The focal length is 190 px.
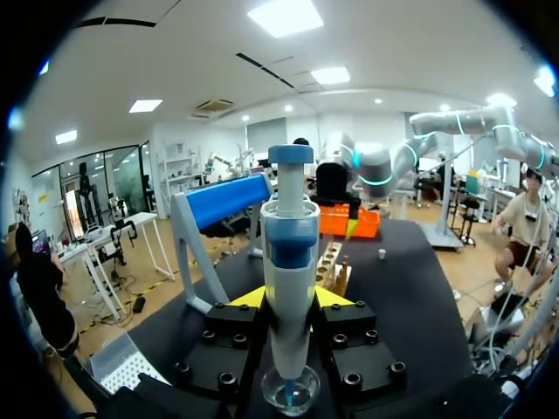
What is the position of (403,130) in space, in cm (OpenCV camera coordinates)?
(334.1, -252.8, 415.9)

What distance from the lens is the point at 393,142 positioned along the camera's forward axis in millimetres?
4406

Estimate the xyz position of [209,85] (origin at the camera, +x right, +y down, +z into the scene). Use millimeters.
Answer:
(-1413, -2367, 2477)

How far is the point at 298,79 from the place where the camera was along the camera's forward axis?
2784mm

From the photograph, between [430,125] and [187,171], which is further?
[187,171]

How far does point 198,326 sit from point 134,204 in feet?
20.261

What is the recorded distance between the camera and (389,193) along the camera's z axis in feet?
1.698

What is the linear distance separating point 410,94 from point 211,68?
3789mm

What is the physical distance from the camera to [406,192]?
5.389 feet

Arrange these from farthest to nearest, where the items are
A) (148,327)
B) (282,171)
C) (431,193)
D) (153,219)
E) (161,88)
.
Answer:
(431,193)
(161,88)
(153,219)
(148,327)
(282,171)

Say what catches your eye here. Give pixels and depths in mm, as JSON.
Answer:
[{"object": "pipette", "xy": [290, 254], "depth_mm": 85}]

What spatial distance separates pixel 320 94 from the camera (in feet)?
11.126

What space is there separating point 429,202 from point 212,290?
539.5 cm

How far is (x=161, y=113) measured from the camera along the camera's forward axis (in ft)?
9.973

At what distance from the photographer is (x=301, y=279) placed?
8.9 centimetres

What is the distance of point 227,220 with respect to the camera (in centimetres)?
170.0

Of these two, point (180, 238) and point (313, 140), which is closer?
point (180, 238)

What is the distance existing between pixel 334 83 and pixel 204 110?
306.2cm
